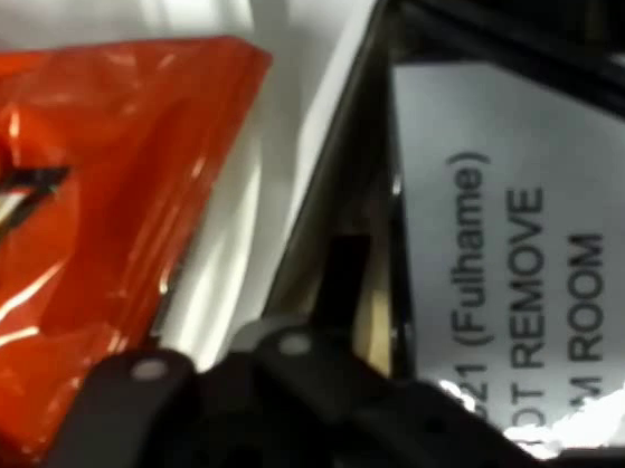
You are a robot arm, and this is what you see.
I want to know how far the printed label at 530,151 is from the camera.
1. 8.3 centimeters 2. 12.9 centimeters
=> 2.
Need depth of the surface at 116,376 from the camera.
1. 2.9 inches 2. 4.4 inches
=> 2.
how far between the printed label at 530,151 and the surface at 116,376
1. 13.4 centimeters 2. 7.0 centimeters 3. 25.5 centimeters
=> 2.
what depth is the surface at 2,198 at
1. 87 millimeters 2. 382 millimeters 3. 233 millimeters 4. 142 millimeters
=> 4.
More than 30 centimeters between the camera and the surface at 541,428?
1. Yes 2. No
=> 2.
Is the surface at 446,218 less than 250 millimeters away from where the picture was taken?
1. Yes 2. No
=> 1.
